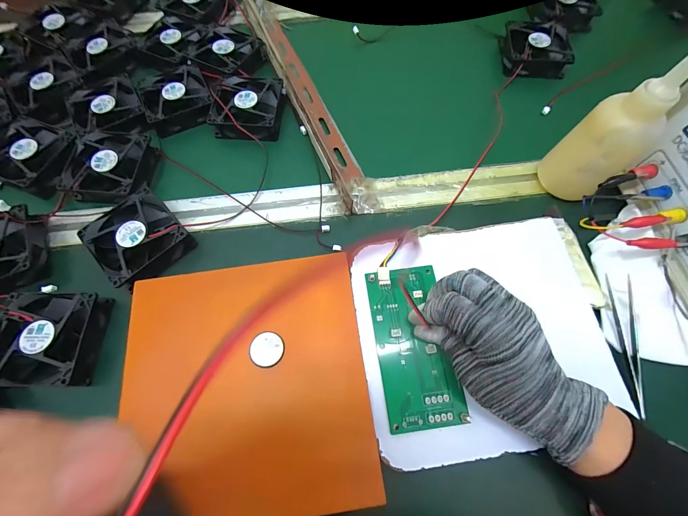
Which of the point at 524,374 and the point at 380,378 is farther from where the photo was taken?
the point at 380,378

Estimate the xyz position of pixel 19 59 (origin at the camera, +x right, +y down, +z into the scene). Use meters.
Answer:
(-0.439, -0.269, 0.407)

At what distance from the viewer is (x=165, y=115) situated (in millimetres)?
363

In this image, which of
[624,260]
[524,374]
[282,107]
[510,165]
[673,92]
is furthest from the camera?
[282,107]

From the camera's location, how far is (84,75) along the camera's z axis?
1.263 feet

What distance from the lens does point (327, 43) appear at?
19.32 inches

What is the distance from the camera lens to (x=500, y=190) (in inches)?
13.46

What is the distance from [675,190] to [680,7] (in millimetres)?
407

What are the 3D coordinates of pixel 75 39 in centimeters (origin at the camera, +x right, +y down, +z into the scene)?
(-36.9, -30.0, 41.3)

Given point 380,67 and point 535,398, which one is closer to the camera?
point 535,398

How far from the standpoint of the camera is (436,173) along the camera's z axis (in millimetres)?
350

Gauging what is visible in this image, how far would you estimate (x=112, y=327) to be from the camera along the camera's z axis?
297 mm

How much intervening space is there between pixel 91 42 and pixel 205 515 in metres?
0.55

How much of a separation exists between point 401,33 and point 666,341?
21.49 inches

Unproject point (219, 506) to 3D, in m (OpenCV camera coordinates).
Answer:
(-0.086, 0.172, 0.209)

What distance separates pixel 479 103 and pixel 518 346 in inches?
19.47

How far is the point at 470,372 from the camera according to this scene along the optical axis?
0.711 feet

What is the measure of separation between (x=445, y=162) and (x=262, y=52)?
0.36 meters

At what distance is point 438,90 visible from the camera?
542mm

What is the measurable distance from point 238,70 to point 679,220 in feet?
1.64

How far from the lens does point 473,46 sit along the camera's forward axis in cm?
50.0

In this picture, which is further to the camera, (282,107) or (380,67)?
(380,67)

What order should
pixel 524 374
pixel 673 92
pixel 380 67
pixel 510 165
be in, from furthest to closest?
pixel 380 67 → pixel 510 165 → pixel 673 92 → pixel 524 374
